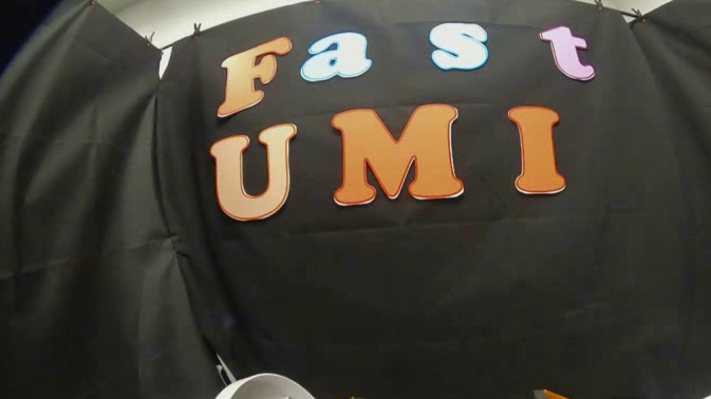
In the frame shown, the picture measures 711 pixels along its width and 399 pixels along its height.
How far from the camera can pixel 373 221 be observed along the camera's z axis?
3.451 ft

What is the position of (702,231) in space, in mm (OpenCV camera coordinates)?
(1185, 60, 718)

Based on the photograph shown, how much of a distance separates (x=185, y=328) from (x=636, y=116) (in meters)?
1.911

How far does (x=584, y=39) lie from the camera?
3.340 feet

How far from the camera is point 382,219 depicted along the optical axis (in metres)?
1.046

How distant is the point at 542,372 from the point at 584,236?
58.7cm

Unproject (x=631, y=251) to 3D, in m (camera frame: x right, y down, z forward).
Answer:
(0.919, 0.169, 0.859)

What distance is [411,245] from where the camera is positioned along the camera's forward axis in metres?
1.026

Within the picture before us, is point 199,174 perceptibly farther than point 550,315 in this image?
Yes

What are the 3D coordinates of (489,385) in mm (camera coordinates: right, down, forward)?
(445, 757, 963)

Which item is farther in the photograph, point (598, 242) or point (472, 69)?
point (472, 69)

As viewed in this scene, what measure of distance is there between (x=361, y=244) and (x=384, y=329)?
33.5cm

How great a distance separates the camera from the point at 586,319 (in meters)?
0.887

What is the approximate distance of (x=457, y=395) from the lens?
0.990 meters

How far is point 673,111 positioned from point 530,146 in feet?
2.260

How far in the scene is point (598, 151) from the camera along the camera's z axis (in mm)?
940

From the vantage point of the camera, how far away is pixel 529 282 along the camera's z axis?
94.5 centimetres

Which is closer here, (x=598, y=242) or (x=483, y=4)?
(x=598, y=242)

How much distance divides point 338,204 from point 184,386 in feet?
3.131

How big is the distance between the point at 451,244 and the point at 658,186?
0.811 meters

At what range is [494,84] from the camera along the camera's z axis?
1.038 m
